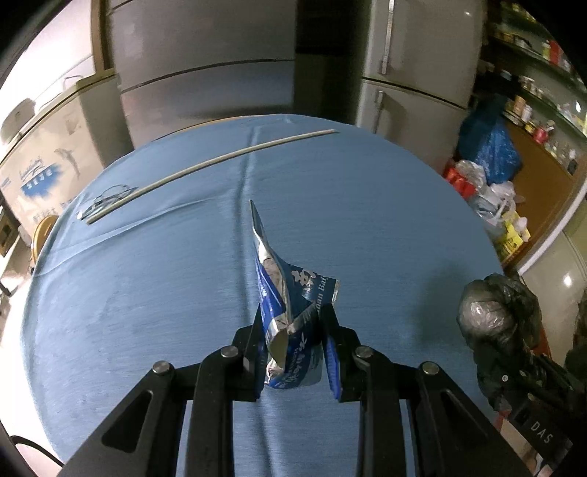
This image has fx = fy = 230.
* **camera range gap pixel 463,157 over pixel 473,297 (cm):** 83.5
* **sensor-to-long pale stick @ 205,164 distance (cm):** 34.6
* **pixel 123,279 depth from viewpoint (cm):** 20.0
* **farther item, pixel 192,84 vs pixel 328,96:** pixel 328,96
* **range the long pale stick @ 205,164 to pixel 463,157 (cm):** 135.6
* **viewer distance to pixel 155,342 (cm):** 16.3
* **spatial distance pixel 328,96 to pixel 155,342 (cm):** 135.6
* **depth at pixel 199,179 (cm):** 31.7
